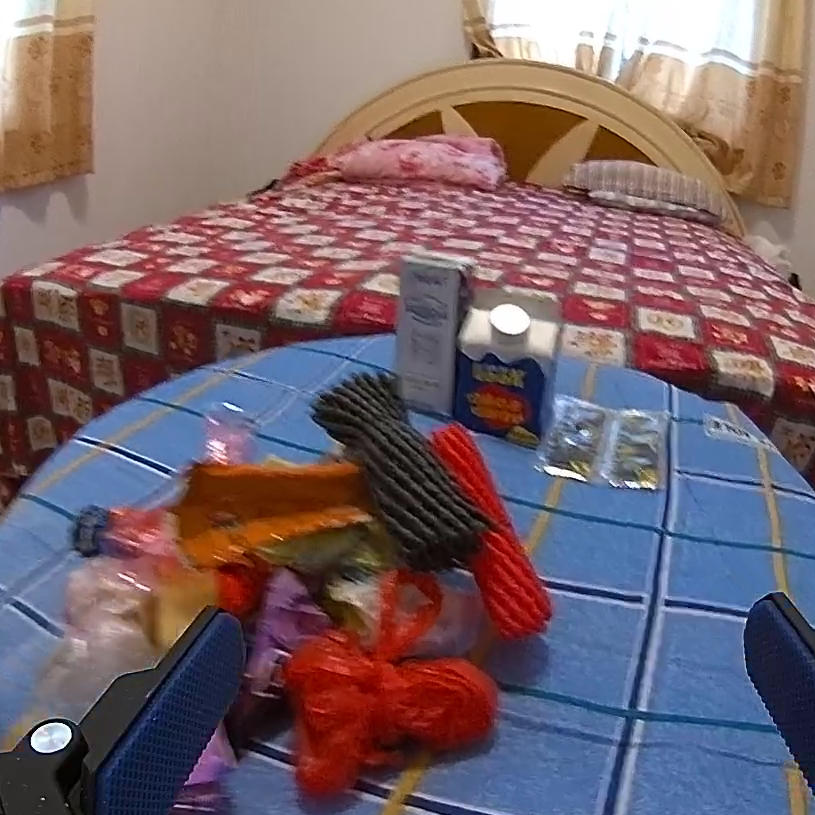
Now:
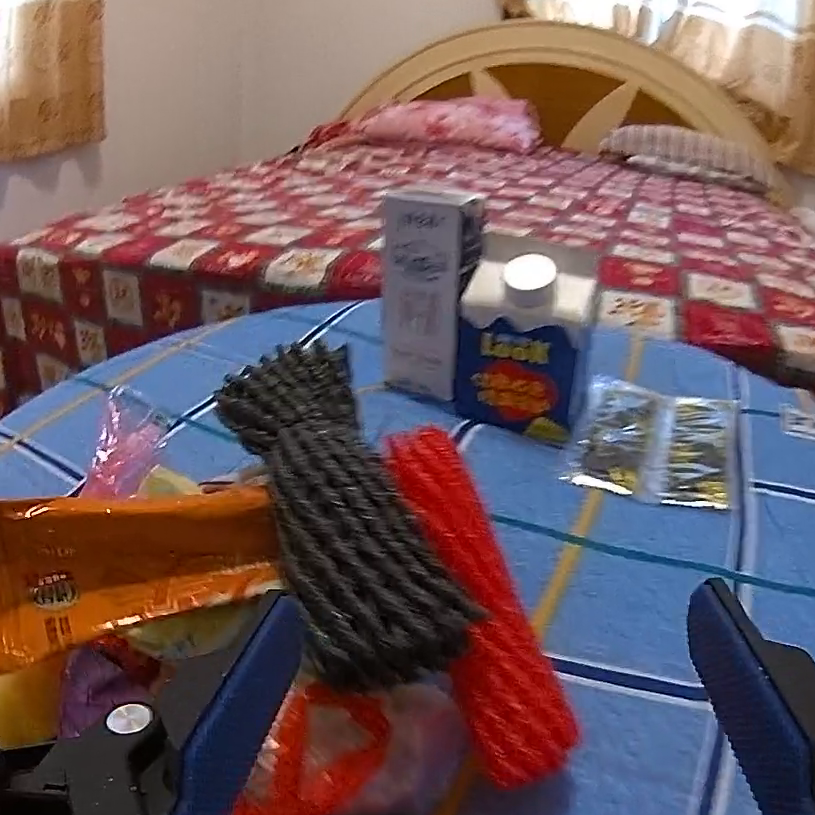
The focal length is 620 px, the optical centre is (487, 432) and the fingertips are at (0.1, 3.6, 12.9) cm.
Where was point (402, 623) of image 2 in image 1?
[453, 525]
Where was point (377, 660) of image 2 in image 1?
[439, 546]
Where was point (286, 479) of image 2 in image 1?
[375, 451]
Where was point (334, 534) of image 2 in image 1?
[410, 480]
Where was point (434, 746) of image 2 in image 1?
[467, 615]
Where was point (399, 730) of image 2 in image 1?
[447, 599]
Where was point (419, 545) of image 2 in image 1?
[458, 488]
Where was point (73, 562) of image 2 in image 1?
[237, 505]
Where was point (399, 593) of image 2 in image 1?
[450, 510]
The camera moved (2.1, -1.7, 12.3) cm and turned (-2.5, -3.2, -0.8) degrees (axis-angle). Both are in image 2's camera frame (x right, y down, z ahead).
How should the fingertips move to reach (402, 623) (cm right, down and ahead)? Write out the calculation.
Same point in image 1: (453, 525)
Lens distortion: small
Corrected for the turn = (453, 525) rotated by (2.5, 3.2, 0.8) degrees = (487, 497)
Parallax in y = 497 − 623 = -126 px
Pixels from centre = 497 − 432 = 65 px
Depth = (focal length × move down − pixels from centre × move ahead) ÷ parallax = (620 × (-1.7) − 65 × 12.3) ÷ (-126) = (-1054 − 799.5) ÷ (-126) = -1853.5 ÷ (-126) = 14.7 cm
Right of the camera ≈ -2.1 cm
Down from the camera ≈ 4.7 cm
Offset = (right, down, depth) − fingertips = (-2.1, 4.7, 14.7) − (0.1, 3.6, 12.9) = (-2.2, 1.1, 1.8) cm
Between the fingers? maybe
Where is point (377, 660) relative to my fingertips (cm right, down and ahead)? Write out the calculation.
Same point in image 1: (439, 546)
Lens distortion: too large to triangulate
Estimated depth ≈ 14.0 cm
Right of the camera ≈ -2.6 cm
Down from the camera ≈ 5.5 cm
Offset = (right, down, depth) − fingertips = (-2.6, 5.5, 14.0) − (0.1, 3.6, 12.9) = (-2.7, 1.9, 1.1) cm
Between the fingers? no
